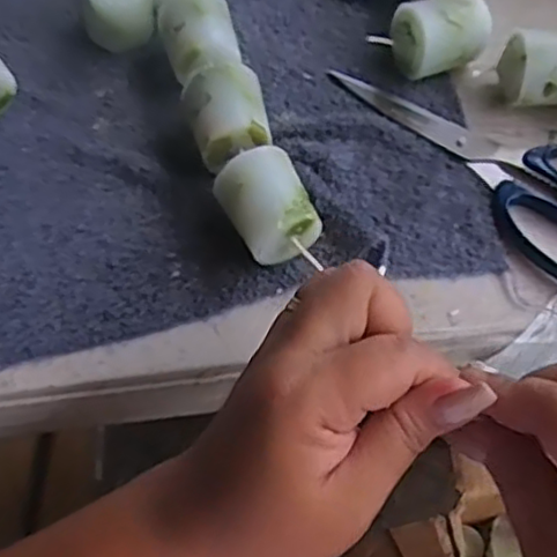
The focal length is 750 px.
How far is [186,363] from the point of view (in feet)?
1.117

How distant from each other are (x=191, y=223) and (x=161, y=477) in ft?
0.466

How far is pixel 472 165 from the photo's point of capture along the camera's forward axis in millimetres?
380

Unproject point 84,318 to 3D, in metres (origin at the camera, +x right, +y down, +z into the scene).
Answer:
(-0.088, 0.018, 0.341)

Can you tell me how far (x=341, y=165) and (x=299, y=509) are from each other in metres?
0.202

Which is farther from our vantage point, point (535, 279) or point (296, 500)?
point (535, 279)

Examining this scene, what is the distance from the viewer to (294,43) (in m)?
0.429

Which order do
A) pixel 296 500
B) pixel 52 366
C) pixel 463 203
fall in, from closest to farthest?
pixel 296 500
pixel 52 366
pixel 463 203

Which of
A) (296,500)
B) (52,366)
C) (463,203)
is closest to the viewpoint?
(296,500)

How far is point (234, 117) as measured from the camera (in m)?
0.356

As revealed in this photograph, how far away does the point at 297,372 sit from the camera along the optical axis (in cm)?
23.3

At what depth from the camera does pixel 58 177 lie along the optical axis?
379 millimetres

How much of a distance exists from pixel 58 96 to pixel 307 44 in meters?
0.140

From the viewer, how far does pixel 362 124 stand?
39.4 cm

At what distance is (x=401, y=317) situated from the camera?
247mm

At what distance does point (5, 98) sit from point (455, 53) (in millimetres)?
236

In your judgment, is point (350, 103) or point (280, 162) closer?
point (280, 162)

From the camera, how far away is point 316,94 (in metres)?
0.409

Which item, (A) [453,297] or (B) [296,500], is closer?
(B) [296,500]

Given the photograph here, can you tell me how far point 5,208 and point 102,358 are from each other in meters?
0.096

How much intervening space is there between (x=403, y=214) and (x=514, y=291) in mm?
64

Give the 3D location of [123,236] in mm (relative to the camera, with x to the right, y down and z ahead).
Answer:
(-75, -20, 363)

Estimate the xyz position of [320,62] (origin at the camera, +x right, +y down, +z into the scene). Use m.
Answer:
(0.023, -0.118, 0.422)
